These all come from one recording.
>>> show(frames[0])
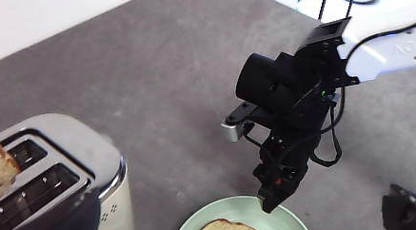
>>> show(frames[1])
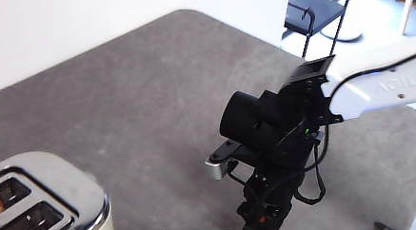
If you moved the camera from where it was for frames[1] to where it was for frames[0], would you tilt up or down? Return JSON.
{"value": "down"}
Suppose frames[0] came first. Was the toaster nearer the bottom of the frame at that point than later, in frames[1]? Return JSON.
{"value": "no"}
